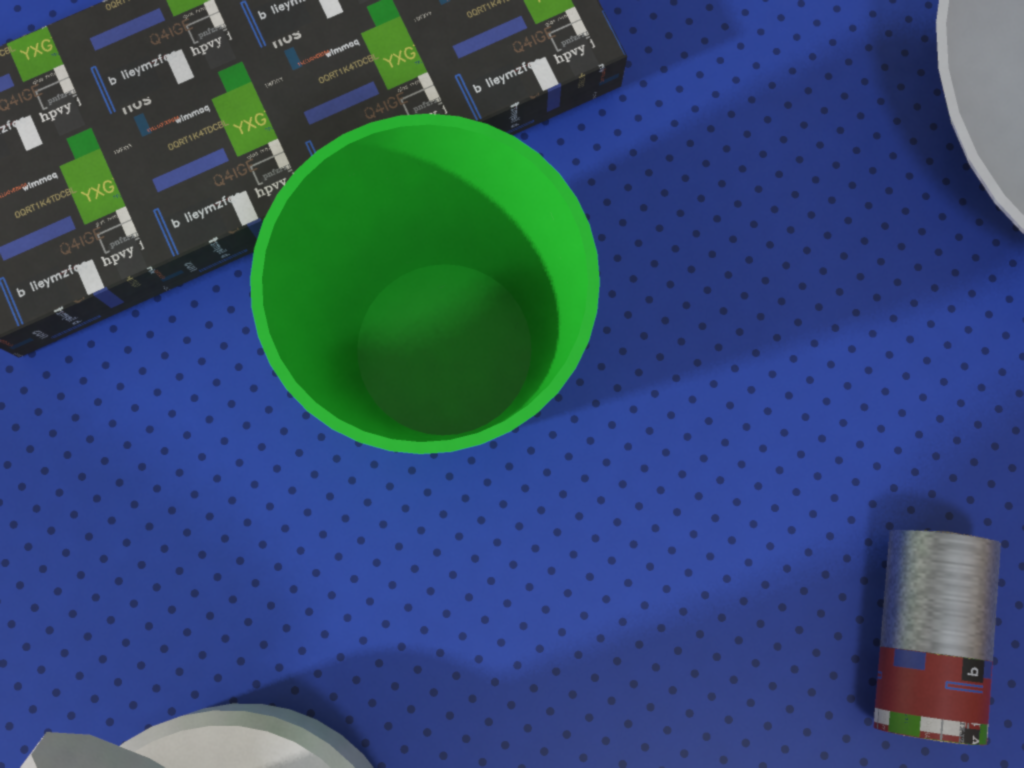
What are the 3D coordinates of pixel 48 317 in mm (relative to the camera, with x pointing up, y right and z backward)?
(21, -146, -412)

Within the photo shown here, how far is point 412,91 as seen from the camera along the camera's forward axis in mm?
422

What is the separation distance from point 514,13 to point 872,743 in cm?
26.0

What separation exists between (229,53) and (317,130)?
3.9 centimetres

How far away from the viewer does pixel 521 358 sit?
1.412ft

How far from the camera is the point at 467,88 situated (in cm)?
42.2

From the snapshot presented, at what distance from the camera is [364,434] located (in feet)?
1.09

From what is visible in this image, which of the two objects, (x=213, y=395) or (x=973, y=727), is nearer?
(x=973, y=727)

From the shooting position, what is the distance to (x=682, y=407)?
432mm

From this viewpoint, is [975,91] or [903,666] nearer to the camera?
[903,666]

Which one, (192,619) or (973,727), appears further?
(192,619)

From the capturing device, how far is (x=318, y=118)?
420 millimetres

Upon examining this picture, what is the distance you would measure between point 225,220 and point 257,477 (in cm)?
8.4

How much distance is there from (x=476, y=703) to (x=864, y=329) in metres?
0.18

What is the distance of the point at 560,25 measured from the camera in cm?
42.5

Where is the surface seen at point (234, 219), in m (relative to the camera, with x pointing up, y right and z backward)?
(0.052, -0.088, -0.415)

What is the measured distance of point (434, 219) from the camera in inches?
15.82

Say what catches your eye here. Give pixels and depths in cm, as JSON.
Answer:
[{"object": "cup", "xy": [424, 283], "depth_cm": 43.5}]
